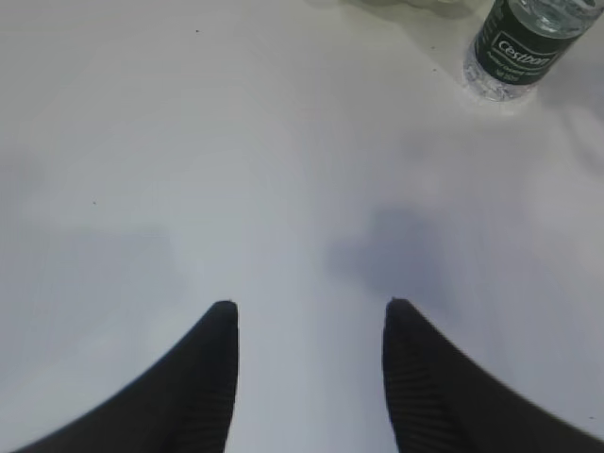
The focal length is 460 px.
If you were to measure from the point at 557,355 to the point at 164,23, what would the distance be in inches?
14.77

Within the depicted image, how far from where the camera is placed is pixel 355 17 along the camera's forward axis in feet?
1.25

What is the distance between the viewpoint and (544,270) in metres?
0.32

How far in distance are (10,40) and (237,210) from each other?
229 mm

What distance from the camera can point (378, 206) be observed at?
33.2cm

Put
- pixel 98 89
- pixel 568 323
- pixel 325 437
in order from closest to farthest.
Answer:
1. pixel 325 437
2. pixel 568 323
3. pixel 98 89

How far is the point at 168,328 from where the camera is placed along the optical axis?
0.993 ft

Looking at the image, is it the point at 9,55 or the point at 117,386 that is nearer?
the point at 117,386

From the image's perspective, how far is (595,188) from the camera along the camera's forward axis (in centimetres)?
34.1

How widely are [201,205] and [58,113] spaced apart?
13.1cm

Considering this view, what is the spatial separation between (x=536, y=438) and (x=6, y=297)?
0.33m

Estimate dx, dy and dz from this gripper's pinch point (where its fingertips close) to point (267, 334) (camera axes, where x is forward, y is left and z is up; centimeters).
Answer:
(18.3, 2.5, -4.9)

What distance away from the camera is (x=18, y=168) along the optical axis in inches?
13.14

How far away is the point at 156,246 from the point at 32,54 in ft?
0.61

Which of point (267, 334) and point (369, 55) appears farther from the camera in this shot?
point (369, 55)

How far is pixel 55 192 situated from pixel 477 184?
0.988 feet

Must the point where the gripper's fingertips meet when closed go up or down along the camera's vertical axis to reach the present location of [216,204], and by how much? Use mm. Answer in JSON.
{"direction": "up", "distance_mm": 37}

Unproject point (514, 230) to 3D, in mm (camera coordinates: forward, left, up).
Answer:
(329, -150, -14)

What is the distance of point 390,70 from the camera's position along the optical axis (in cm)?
36.7

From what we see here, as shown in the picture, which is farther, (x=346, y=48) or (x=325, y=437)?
(x=346, y=48)

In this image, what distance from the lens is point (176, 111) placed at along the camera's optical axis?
351 mm

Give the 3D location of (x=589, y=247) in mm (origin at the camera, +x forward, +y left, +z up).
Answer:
(327, -200, -26)

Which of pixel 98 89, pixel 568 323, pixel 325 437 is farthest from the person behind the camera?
pixel 98 89

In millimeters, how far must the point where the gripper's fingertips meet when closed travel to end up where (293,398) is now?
191

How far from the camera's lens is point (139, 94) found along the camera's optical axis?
35.5 cm

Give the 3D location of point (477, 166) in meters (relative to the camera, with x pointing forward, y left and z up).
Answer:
(0.344, -0.129, 0.033)

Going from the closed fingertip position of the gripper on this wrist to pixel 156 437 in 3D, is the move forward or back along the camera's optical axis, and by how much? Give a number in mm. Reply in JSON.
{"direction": "back", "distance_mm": 56}
